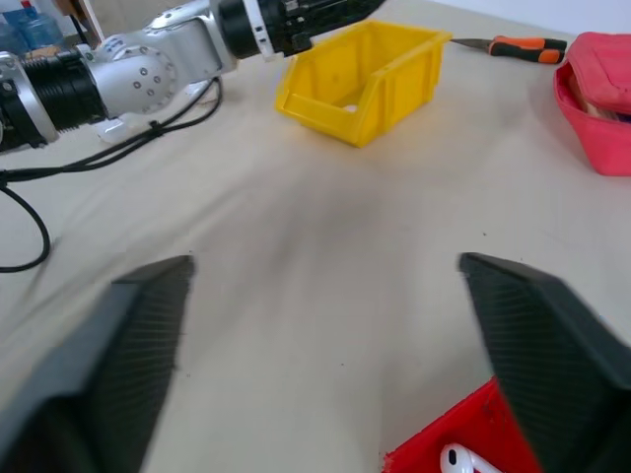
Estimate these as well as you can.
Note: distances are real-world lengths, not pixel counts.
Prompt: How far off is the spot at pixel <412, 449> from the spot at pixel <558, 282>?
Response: They're about 145 millimeters apart.

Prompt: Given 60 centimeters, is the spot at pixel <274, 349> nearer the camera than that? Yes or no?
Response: yes

